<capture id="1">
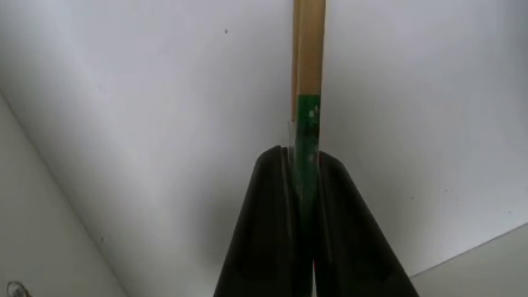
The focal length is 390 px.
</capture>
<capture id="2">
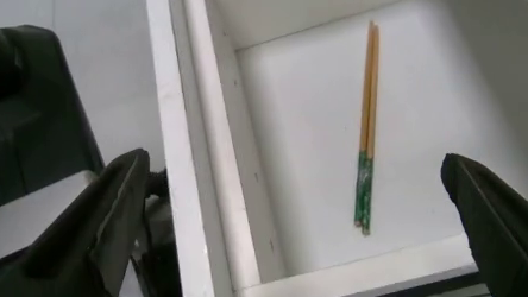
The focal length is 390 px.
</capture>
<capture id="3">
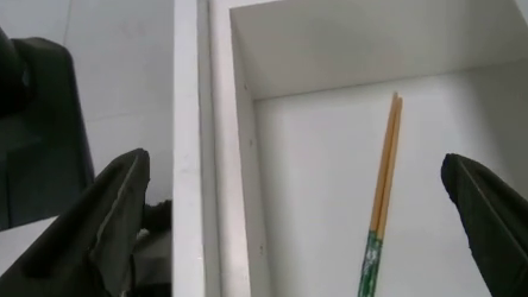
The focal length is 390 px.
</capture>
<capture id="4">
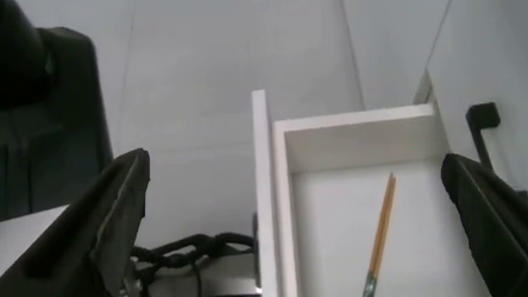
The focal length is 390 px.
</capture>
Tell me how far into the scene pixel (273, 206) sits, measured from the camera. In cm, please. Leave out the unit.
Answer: 44.6
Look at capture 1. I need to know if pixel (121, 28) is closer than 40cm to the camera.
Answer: Yes
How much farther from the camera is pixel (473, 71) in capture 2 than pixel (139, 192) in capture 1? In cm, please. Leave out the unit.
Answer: 20.9
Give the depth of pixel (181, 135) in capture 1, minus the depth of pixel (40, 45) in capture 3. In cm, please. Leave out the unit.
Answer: -27.3
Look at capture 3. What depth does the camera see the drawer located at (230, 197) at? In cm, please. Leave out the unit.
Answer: 25.7
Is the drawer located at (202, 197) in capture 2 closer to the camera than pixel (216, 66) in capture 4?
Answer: Yes
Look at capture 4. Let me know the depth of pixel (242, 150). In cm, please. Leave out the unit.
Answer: 112.1
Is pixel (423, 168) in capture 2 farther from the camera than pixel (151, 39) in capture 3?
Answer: No
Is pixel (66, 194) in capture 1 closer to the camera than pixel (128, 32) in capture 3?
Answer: Yes
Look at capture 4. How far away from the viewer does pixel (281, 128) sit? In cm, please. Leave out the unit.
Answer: 51.7
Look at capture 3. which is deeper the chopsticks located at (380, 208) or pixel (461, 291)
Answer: chopsticks located at (380, 208)
